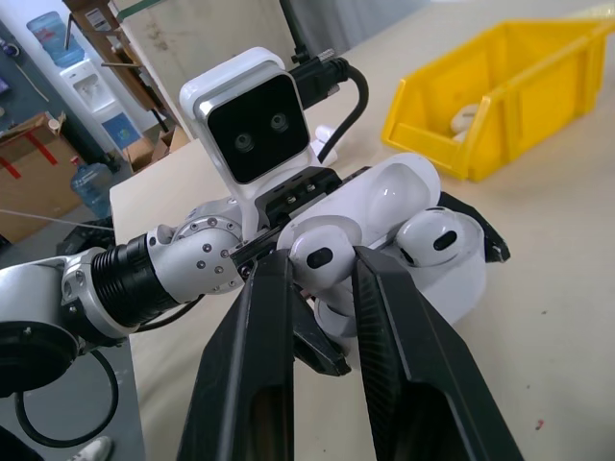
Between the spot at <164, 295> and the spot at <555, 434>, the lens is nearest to the spot at <555, 434>.
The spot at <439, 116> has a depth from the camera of 40 centimeters.
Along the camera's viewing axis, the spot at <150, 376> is 30 centimeters out.
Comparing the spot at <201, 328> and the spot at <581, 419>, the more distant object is the spot at <201, 328>.
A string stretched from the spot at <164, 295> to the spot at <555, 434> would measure 23 centimeters.
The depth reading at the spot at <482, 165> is 32 centimeters.
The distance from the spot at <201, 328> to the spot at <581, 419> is 26 centimeters.
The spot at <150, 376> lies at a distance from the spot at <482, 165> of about 32 centimeters.
